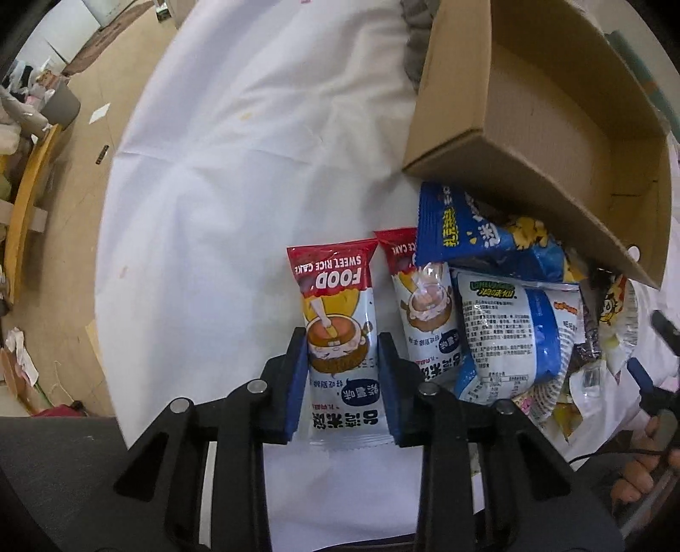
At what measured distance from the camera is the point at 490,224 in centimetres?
11.2

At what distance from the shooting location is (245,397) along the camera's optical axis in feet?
0.229

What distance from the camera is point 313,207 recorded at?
0.487 ft

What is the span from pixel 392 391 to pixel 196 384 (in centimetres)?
12.1

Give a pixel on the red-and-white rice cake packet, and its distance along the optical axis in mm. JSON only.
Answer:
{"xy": [340, 335], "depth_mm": 111}

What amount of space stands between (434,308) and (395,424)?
8.0 centimetres

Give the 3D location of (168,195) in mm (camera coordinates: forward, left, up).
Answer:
(141, 115, 51)

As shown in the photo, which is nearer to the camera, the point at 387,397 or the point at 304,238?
the point at 387,397

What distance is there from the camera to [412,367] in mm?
90

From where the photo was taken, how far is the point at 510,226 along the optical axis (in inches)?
4.60

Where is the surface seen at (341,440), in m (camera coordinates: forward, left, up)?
(0.107, 0.000, -0.081)

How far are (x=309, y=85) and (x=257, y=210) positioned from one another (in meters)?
0.107

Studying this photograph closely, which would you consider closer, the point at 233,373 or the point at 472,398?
the point at 472,398

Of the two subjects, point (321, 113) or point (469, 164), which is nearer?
point (469, 164)

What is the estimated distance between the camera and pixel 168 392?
5.11 inches

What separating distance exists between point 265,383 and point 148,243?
0.435 ft

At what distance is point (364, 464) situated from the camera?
13.5 cm

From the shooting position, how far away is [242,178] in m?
0.145
